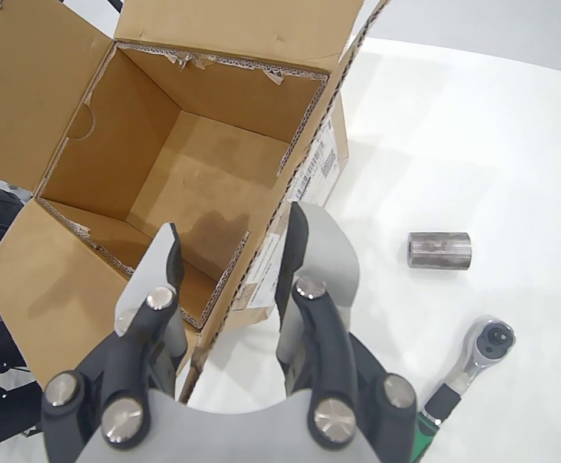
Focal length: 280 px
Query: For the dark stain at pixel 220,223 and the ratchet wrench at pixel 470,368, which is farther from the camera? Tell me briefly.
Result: That's the dark stain.
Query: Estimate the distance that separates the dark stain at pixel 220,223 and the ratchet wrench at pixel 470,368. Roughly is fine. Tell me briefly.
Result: Roughly 0.32 m in a straight line.
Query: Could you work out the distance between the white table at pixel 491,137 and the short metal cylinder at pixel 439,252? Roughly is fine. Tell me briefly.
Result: About 0.15 m.
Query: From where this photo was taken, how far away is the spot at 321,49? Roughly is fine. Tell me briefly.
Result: Roughly 0.22 m.
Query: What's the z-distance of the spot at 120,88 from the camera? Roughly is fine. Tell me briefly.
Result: It's roughly 0.35 m from the lens.
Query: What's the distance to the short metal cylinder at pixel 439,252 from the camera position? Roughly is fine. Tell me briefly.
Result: Looks like 0.30 m.
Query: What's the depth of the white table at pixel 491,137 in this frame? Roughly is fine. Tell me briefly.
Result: The white table at pixel 491,137 sits about 0.33 m away.
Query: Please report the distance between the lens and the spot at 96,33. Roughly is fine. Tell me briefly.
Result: 0.31 m from the camera.
